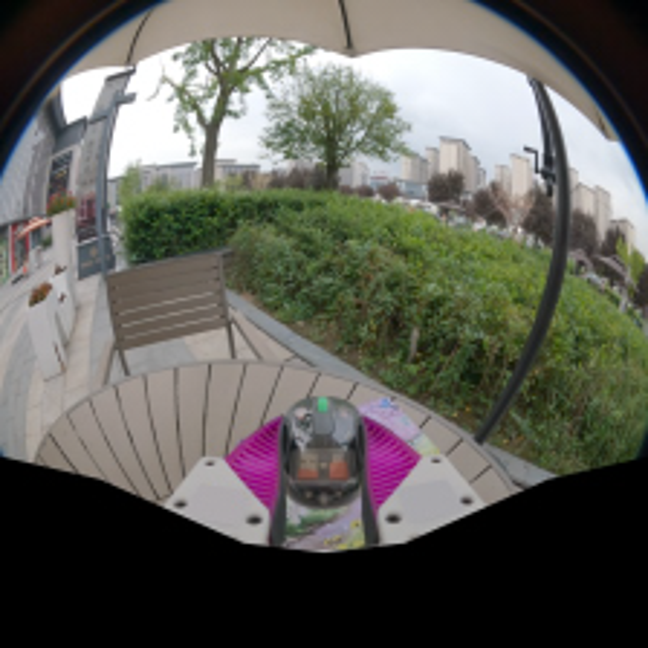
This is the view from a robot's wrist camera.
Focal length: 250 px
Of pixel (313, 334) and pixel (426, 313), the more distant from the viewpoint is pixel (313, 334).
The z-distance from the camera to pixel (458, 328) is 4.3 ft.
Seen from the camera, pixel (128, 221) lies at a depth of 7.2 ft.
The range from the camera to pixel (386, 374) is 5.4 ft.
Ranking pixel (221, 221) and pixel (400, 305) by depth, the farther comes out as pixel (221, 221).
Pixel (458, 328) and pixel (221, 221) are 10.3 ft apart.
